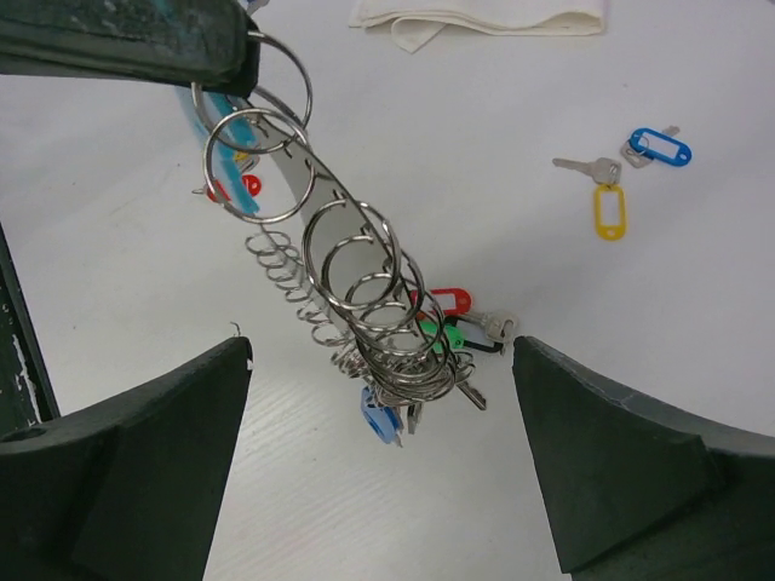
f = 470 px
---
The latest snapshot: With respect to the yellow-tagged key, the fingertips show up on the left side of the frame.
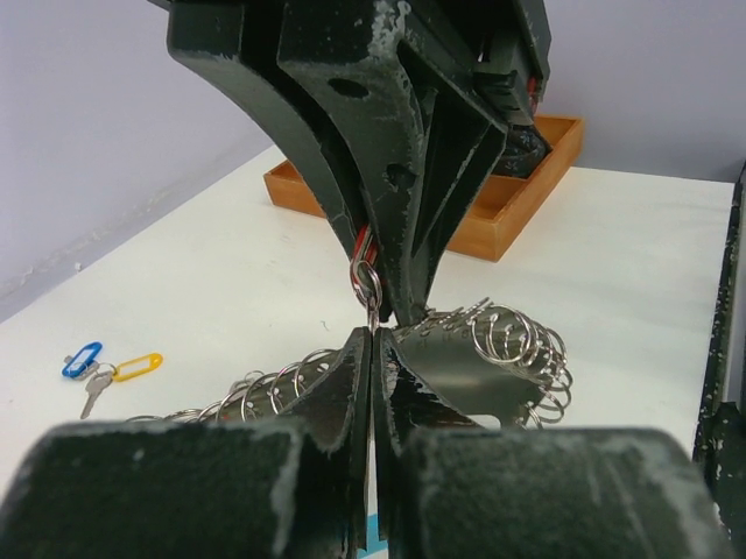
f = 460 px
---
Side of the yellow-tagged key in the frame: left.
